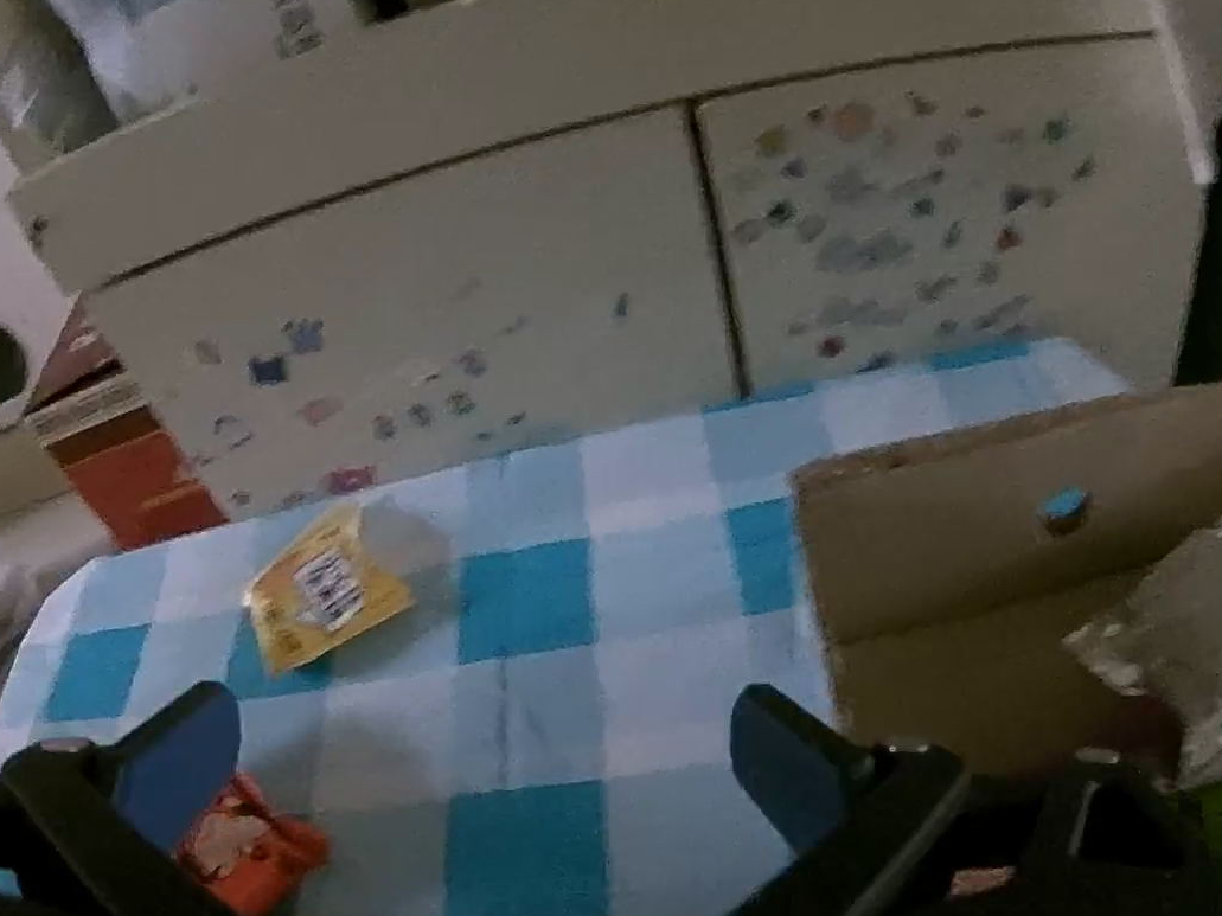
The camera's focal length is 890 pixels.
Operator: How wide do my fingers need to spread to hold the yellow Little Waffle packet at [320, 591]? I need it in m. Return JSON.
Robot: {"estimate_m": 0.058}
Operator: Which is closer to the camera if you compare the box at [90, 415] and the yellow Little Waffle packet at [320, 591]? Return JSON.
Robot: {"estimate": "yellow Little Waffle packet"}
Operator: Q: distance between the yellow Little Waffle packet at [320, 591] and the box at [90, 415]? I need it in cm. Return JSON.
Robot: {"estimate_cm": 33.8}
